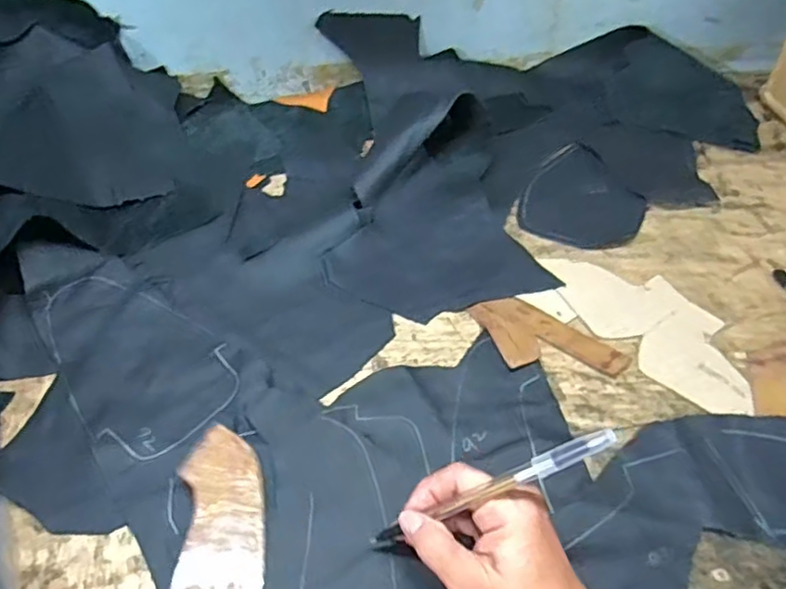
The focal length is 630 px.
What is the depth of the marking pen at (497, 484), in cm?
33.0
